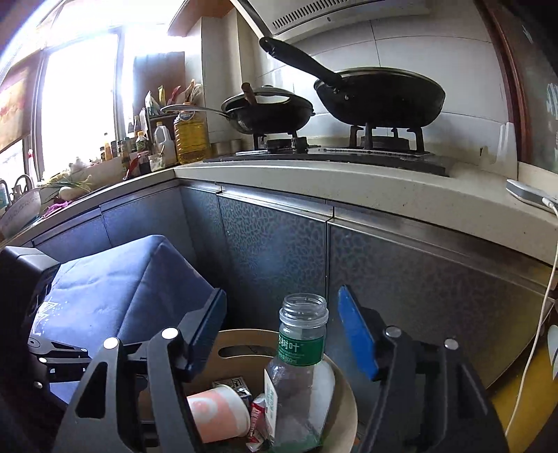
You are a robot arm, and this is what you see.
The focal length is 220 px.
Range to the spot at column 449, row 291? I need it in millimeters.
About 204 millimeters.
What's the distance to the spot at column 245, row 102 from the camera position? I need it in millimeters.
About 541 millimeters.
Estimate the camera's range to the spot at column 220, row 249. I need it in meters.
About 0.710 meters.
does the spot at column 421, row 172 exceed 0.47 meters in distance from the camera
No.
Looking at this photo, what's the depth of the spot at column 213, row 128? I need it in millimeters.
About 1072 millimeters.
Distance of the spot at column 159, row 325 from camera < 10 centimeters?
No.
